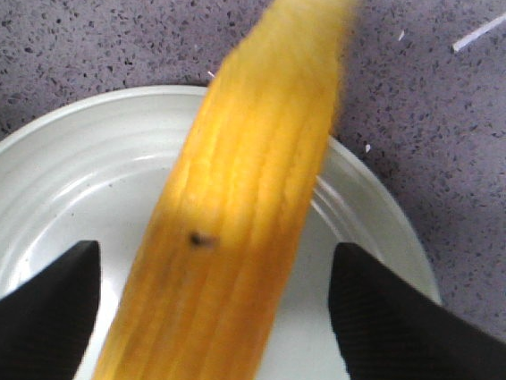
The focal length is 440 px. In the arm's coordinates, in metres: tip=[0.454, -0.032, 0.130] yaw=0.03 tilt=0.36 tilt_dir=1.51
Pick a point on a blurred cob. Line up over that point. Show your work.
Blurred cob: pixel (247, 214)
Spot straight below the gripper: (218, 261)
Gap right in the picture ≈ 0.009 m
Gap up in the picture ≈ 0.015 m
Picture right, in the arm's axes = (cos(yaw), sin(yaw)) = (cos(0.03), sin(0.03)) = (1.000, 0.030)
Picture up, in the arm's axes = (-sin(yaw), cos(yaw)) = (-0.030, 1.000)
Move = gap right × picture right + gap up × picture up = 0.009 × (1.000, 0.030) + 0.015 × (-0.030, 1.000) = (0.009, 0.015) m
Goal = tip + move = (0.454, -0.032) + (0.009, 0.015) = (0.463, -0.017) m
Length of the move = √(0.009² + 0.015²) = 0.017 m
Lined up to begin with (within 0.02 m)? 0.017 < 0.02, so yes
